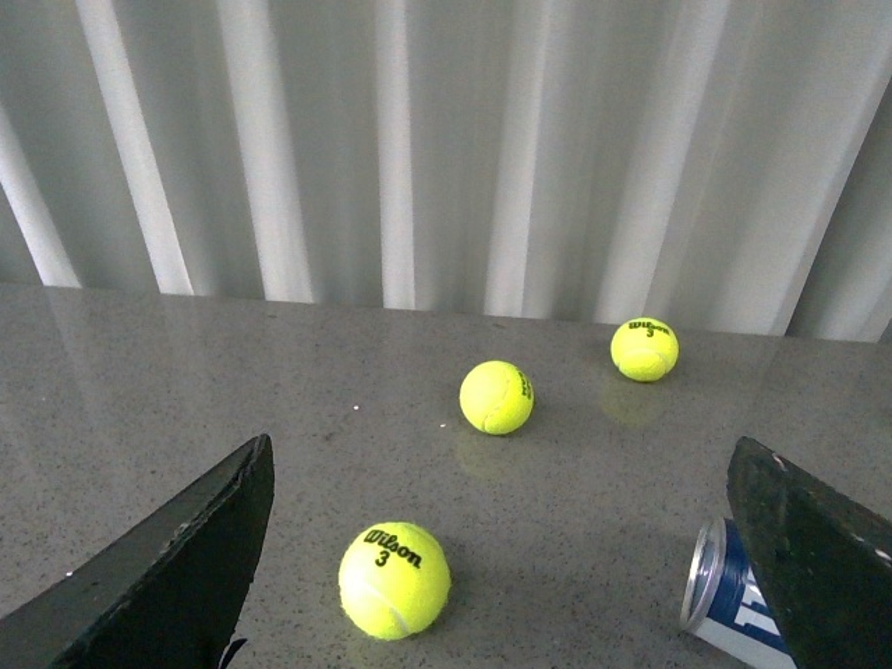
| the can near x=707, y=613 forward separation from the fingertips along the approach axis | 0.112 meters |
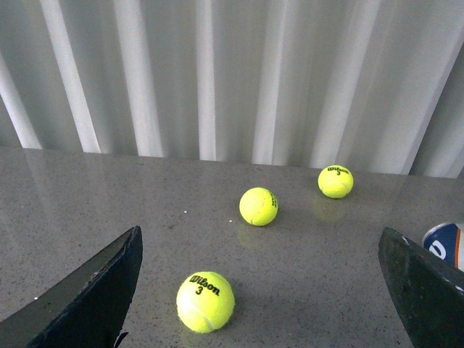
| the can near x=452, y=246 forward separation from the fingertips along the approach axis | 0.169 meters |
